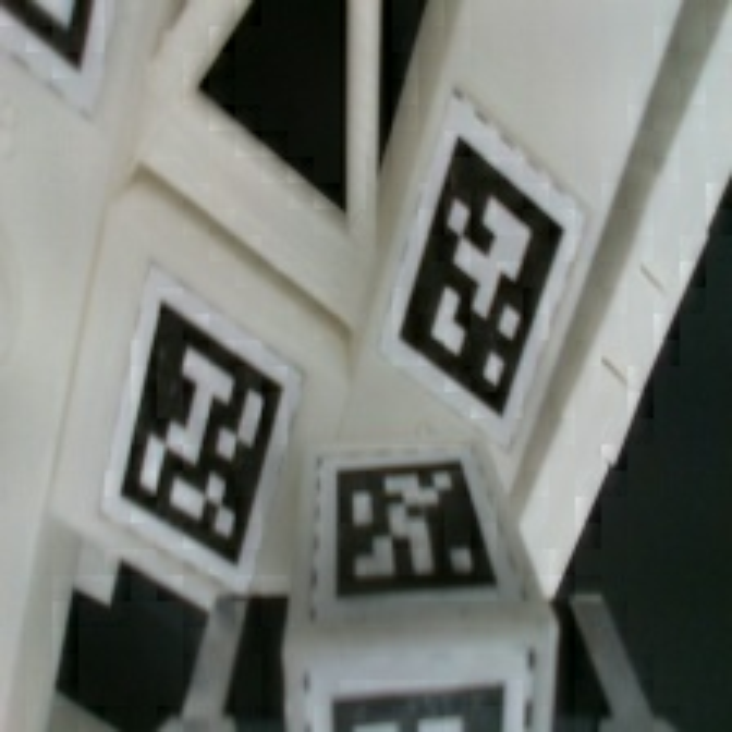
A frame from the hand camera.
The spot at pixel (671, 681) is further than the spot at pixel (321, 116) by how much, in cm? Leave out the unit. Answer: 6.0
Q: distance between the spot at pixel (707, 478) and the spot at pixel (334, 83), in cm? Leave out the unit. Answer: 16.6
Given the spot at pixel (334, 83) and the spot at pixel (99, 697), return the one closer to the camera. Answer: spot at pixel (334, 83)
